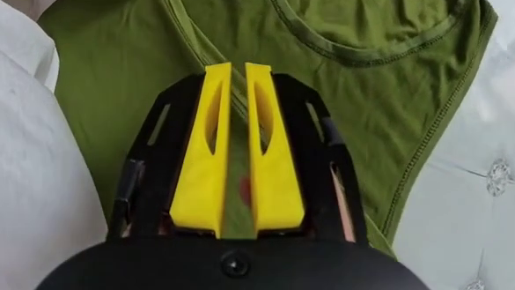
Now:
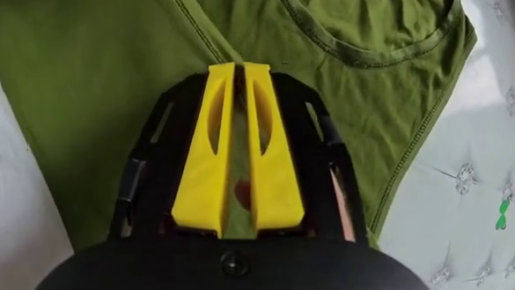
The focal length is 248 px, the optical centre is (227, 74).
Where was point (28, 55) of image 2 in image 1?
[85, 82]
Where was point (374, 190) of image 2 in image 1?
[383, 191]
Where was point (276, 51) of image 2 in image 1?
[276, 61]
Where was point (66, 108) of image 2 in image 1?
[114, 121]
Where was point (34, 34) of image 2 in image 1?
[89, 66]
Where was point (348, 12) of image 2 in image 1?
[344, 15]
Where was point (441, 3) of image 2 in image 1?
out of view
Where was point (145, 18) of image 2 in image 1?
[169, 46]
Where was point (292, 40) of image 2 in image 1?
[289, 50]
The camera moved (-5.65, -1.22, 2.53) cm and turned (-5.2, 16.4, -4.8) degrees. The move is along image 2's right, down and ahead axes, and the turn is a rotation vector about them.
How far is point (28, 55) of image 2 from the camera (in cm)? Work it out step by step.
Match in image 1: (85, 82)
Lens distortion: too large to triangulate
Depth by eye ≈ 19.1 cm
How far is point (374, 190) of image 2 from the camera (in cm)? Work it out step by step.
Match in image 1: (383, 191)
Lens distortion: too large to triangulate
Depth by eye ≈ 16.9 cm
